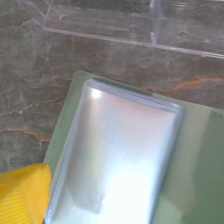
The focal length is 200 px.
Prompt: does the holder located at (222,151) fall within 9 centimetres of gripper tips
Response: Yes.

